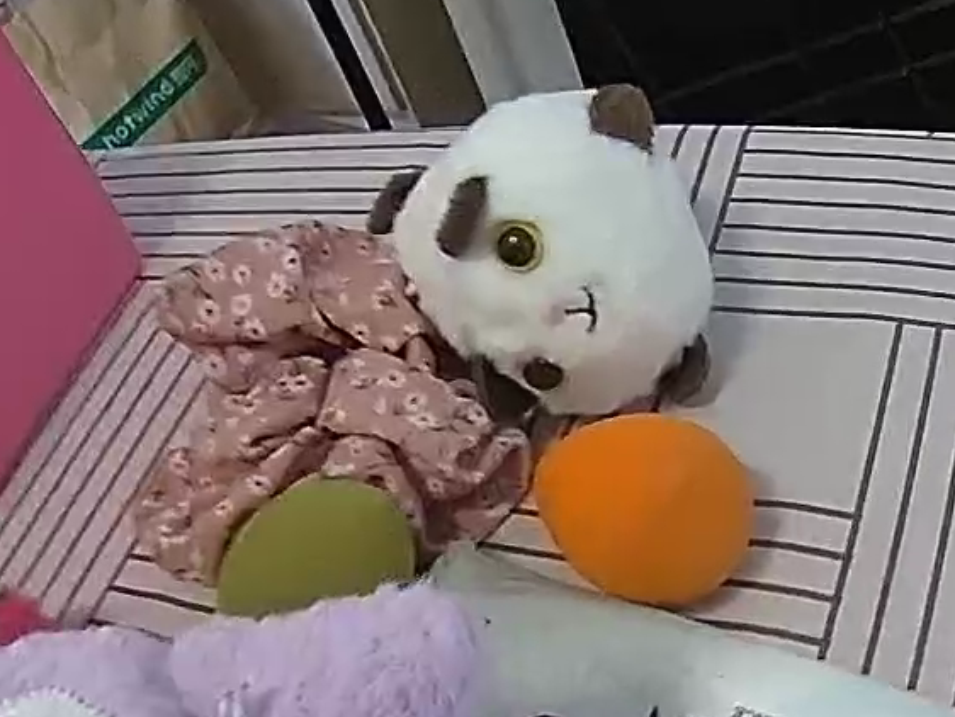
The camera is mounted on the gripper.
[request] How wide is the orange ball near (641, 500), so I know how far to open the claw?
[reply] Somewhere near 4.5 cm.
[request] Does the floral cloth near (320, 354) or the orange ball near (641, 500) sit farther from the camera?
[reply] It's the floral cloth.
